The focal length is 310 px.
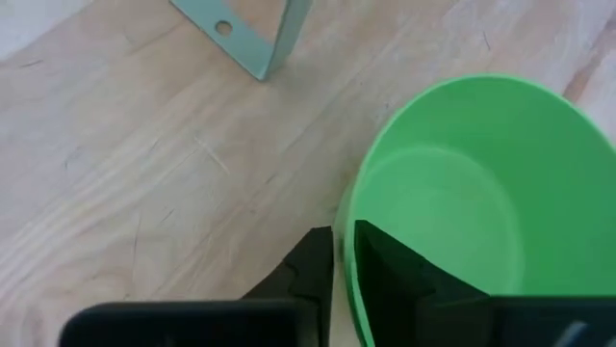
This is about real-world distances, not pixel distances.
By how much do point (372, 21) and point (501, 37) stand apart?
3.44 inches

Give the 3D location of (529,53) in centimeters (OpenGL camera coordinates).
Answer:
(13.4, 7.5, -18.8)

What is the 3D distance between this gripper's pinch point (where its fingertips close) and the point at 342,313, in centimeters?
4.2

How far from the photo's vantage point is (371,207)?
4.78 inches

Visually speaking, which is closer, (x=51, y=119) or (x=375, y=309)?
(x=375, y=309)

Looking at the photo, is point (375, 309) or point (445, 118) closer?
point (375, 309)

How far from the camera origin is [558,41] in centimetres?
19.8

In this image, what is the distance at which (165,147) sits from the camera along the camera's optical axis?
0.389ft

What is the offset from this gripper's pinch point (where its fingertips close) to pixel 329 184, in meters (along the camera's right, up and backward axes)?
(-0.002, 0.016, -0.026)

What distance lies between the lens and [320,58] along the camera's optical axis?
0.475 ft

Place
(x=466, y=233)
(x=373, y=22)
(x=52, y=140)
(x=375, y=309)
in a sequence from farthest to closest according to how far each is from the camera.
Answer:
1. (x=373, y=22)
2. (x=466, y=233)
3. (x=52, y=140)
4. (x=375, y=309)

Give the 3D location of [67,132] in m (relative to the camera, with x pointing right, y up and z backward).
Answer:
(-0.086, 0.016, -0.109)

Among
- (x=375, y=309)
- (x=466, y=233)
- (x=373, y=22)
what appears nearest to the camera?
(x=375, y=309)

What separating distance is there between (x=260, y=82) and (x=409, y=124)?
65 mm

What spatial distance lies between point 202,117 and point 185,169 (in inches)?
0.87

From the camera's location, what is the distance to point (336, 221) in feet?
0.429

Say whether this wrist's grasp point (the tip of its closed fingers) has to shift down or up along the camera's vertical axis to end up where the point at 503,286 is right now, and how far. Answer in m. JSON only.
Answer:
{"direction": "down", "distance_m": 0.027}

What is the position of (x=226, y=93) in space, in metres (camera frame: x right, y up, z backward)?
(-0.035, 0.035, -0.129)

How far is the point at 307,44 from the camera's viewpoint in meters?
0.144

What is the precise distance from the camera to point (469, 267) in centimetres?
12.8

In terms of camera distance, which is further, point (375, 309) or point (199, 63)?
point (199, 63)

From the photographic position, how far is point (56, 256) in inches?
4.05

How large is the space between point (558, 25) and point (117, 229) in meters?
0.274

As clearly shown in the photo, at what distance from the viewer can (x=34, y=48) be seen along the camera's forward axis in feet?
0.361

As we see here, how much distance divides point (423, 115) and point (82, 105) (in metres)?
0.125

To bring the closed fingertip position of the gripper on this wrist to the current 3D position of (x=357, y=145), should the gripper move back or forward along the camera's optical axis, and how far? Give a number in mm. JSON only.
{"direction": "forward", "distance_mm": 34}

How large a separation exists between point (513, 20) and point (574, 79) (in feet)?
0.182
